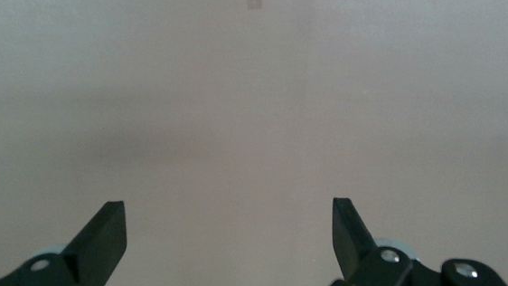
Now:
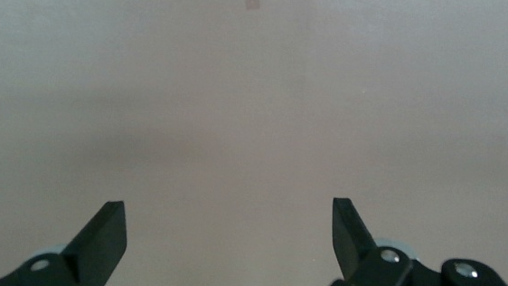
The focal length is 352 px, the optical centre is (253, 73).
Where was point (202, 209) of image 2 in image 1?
[202, 209]
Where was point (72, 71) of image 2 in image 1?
[74, 69]
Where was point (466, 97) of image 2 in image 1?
[468, 98]
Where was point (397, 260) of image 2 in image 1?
on the gripper
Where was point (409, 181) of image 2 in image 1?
[410, 182]
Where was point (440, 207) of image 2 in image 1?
[441, 208]
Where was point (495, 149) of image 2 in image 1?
[496, 151]
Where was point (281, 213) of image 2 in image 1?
[282, 213]
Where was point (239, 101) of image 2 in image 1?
[241, 101]
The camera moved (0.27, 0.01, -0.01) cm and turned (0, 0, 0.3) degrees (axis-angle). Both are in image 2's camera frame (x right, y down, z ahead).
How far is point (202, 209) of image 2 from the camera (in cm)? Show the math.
Same point in image 1: (202, 209)
Lens distortion: small
With the camera's turn undone = (202, 209) rotated by (0, 0, -0.3) degrees = (203, 209)
Parallax in x = 203 - 202 = 1 px, too small to triangulate
Estimated depth: about 61.5 cm
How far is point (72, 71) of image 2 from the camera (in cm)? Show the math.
Same point in image 1: (74, 69)
Lens distortion: small
With the camera's turn undone = (74, 69) rotated by (0, 0, -0.3) degrees = (74, 70)
Parallax in x = 74 - 72 = 2 px, too small to triangulate
Estimated depth: about 58.3 cm
